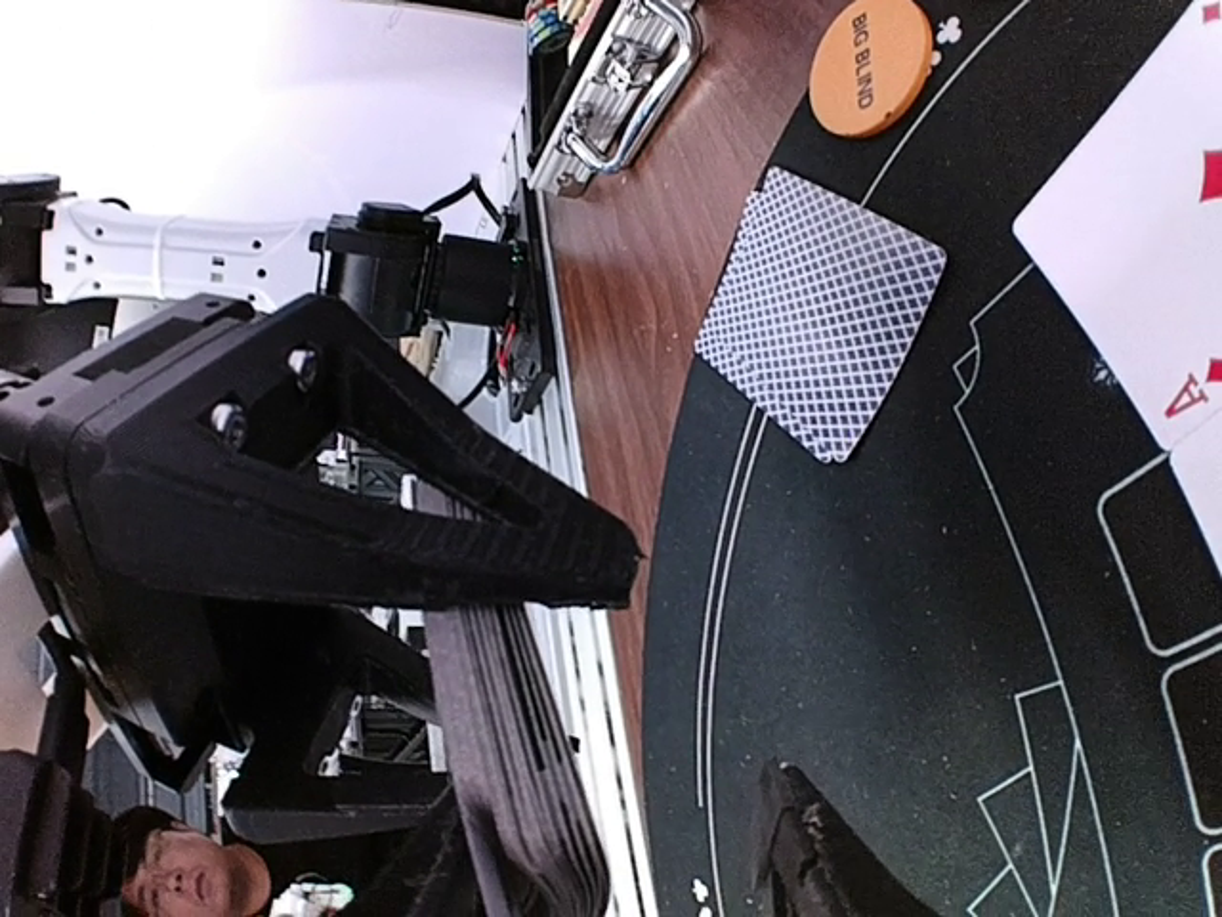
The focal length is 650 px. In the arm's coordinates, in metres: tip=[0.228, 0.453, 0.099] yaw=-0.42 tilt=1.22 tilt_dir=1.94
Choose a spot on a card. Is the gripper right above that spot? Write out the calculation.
Card: at (1121, 230)
Where the gripper would land: (944, 735)
Error right in the image ≈ 0.067 m
Error up in the image ≈ 0.092 m
Image right, in the arm's axes = (cos(yaw), sin(yaw)) = (cos(-0.42), sin(-0.42)) = (0.913, -0.408)
Image up, in the arm's axes = (-sin(yaw), cos(yaw)) = (0.408, 0.913)
Move = error right × image right + error up × image up = 0.067 × (0.913, -0.408) + 0.092 × (0.408, 0.913) = (0.099, 0.057) m
Goal = tip + move = (0.228, 0.453) + (0.099, 0.057) = (0.327, 0.510) m
Length of the move = √(0.099² + 0.057²) = 0.114 m
Lined up (within 0.02 m)? 0.114 ≥ 0.02, so no
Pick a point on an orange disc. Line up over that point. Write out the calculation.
Orange disc: at (871, 67)
Where the gripper would land: (944, 735)
Error right in the image ≈ 0.025 m (measured in the arm's xy plane; from this camera angle, the point appears left of the landing spot)
Error up in the image ≈ 0.174 m
Image right, in the arm's axes = (cos(yaw), sin(yaw)) = (cos(-0.42), sin(-0.42)) = (0.913, -0.408)
Image up, in the arm's axes = (-sin(yaw), cos(yaw)) = (0.408, 0.913)
Move = error right × image right + error up × image up = 0.025 × (0.913, -0.408) + 0.174 × (0.408, 0.913) = (0.094, 0.149) m
Goal = tip + move = (0.228, 0.453) + (0.094, 0.149) = (0.322, 0.602) m
Length of the move = √(0.094² + 0.149²) = 0.176 m
Lined up already (within 0.02 m)? 0.176 ≥ 0.02, so no
